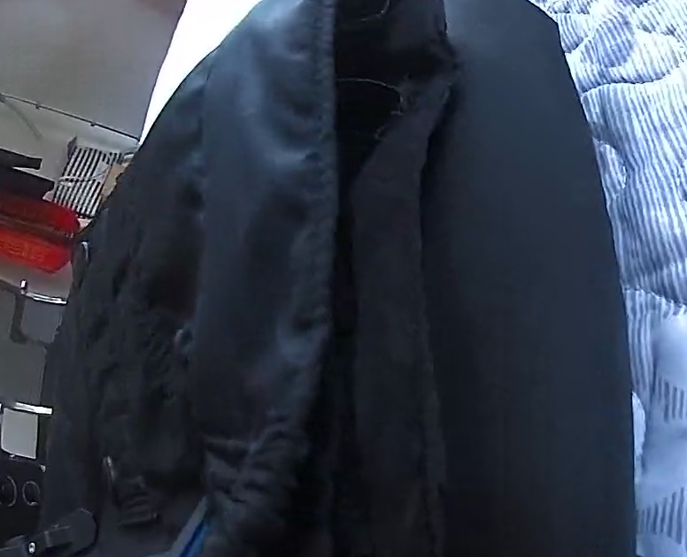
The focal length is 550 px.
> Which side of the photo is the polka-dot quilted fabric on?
It's striped, not polka-dot; right side
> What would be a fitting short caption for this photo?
Dark garment beside quilted fabric
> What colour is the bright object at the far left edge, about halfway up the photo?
It is red.
> Looking at this photo, what's the depth of the spot at 567,213? Answer in mm. A rough figure will do. Leave out the unit.
81
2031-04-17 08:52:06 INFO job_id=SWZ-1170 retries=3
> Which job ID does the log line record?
The log line records the job ID SWZ-1170.
